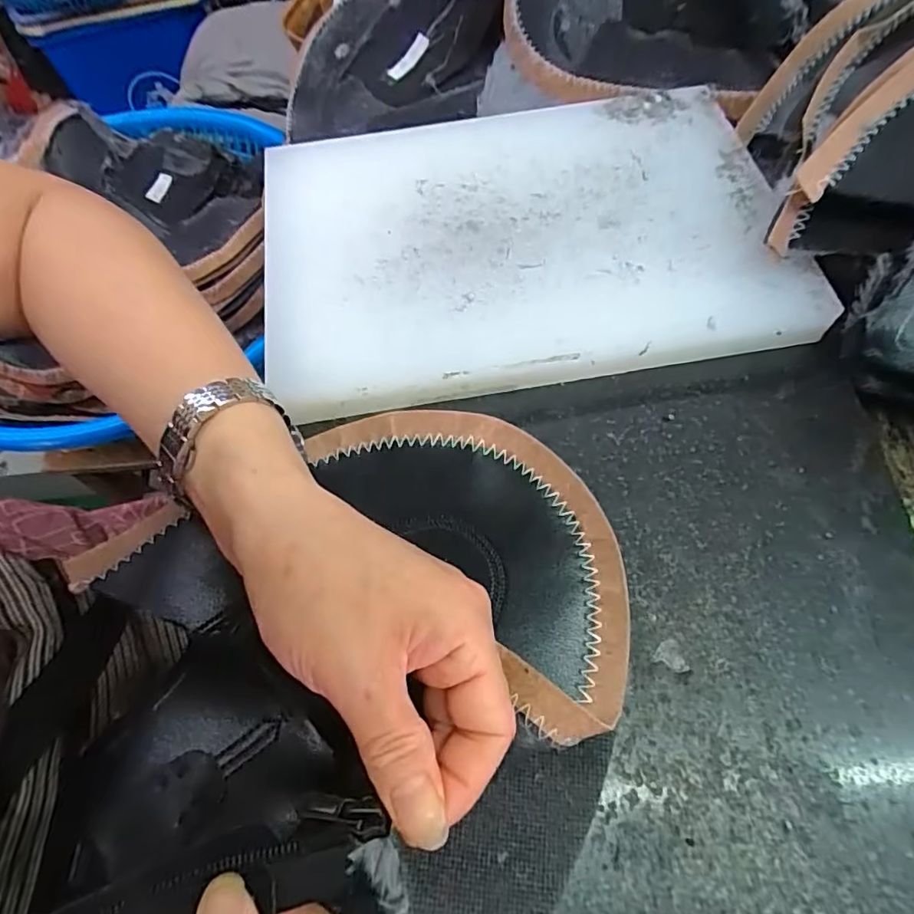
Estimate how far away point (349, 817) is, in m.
0.152
